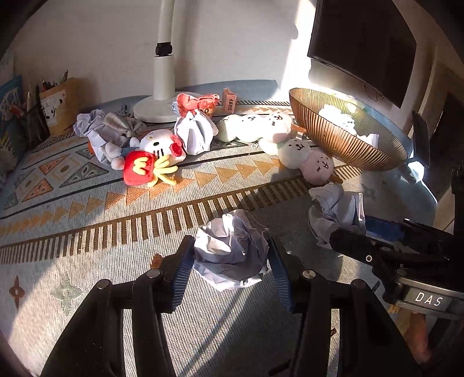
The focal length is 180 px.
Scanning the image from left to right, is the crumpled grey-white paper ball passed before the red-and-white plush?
No.
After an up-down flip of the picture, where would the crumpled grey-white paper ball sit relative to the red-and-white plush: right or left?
Right.
